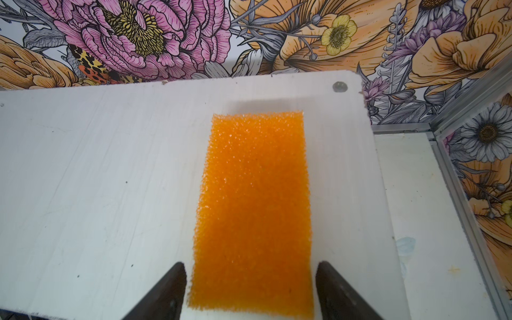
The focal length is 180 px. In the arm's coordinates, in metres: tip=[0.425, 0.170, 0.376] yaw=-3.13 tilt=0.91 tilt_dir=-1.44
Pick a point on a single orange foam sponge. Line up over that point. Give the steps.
Single orange foam sponge: pixel (252, 193)
Spot straight below the gripper: (248, 271)
Error right in the image ≈ 0.002 m
Error up in the image ≈ 0.039 m
Image right, in the arm's axes = (cos(yaw), sin(yaw)) = (cos(-3.13), sin(-3.13)) = (-1.000, -0.012)
Image up, in the arm's axes = (-sin(yaw), cos(yaw)) = (0.012, -1.000)
Move = error right × image right + error up × image up = 0.002 × (-1.000, -0.012) + 0.039 × (0.012, -1.000) = (-0.002, -0.039) m
New position = tip + move = (0.425, 0.170) + (-0.002, -0.039) = (0.423, 0.131) m
Length of the move = √((-0.002)² + (-0.039)²) = 0.039 m
Lined up to begin with (within 0.02 m)? 0.039 ≥ 0.02, so no
